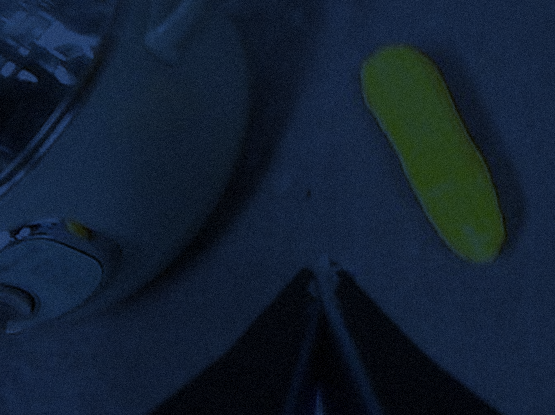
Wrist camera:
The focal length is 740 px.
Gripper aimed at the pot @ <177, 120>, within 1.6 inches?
No.

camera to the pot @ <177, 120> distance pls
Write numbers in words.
Fifteen inches.

